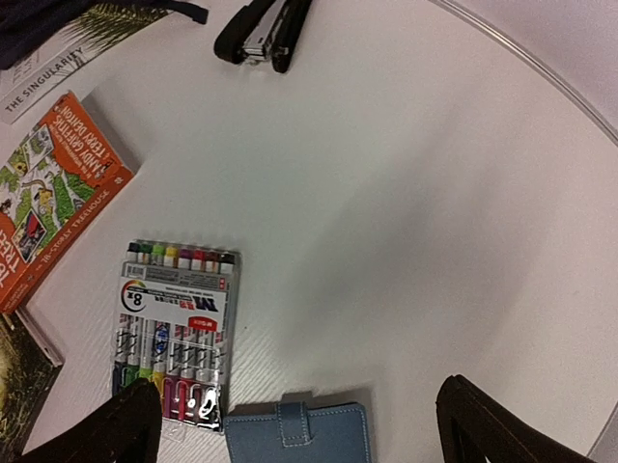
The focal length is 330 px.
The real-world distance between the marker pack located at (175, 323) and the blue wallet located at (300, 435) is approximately 124 millimetres.
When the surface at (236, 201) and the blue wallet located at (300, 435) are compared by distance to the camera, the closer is the blue wallet located at (300, 435).
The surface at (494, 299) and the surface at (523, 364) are 66 millimetres apart.
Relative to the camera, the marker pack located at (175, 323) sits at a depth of 234 millimetres.
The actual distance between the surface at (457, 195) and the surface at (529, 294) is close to 108 millimetres.
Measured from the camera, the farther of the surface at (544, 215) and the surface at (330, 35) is the surface at (330, 35).
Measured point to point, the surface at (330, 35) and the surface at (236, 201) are 193 millimetres apart.
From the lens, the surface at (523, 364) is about 223 millimetres away.
